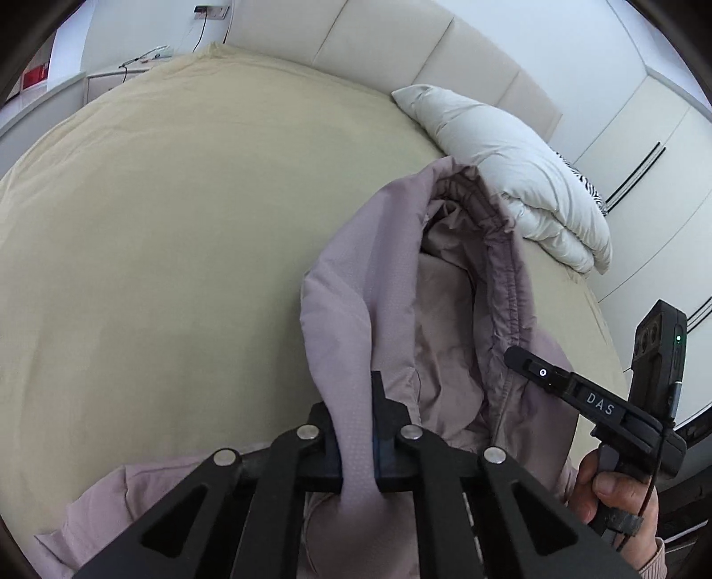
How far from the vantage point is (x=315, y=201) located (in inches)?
11.85

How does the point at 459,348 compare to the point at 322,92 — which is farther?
the point at 322,92

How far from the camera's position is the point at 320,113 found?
1.643ft

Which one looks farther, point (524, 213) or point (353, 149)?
point (524, 213)

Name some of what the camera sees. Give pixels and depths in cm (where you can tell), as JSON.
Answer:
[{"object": "beige bed", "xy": [156, 250], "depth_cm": 17.9}, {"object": "mauve hooded padded jacket", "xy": [450, 339], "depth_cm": 21.3}, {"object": "folded white duvet", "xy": [512, 178], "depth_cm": 50.6}, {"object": "hood", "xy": [347, 321]}, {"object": "cream padded headboard", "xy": [378, 49]}]

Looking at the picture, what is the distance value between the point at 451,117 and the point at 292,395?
89.8 centimetres

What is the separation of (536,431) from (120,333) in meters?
0.31

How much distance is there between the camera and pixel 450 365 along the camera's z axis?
0.672 feet

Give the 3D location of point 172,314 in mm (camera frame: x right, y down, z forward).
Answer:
(-129, 5, 163)

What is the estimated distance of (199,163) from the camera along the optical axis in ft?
0.83

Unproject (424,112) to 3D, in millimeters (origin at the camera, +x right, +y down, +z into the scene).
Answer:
(253, -711, 793)

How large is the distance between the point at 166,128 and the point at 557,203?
840 millimetres

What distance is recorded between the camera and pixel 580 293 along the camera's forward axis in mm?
723

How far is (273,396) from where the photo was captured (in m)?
0.17

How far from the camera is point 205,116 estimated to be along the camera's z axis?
1.044 feet

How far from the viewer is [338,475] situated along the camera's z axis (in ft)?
0.22

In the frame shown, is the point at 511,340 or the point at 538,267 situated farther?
the point at 538,267

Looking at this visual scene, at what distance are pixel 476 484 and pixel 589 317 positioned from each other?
3.044 ft
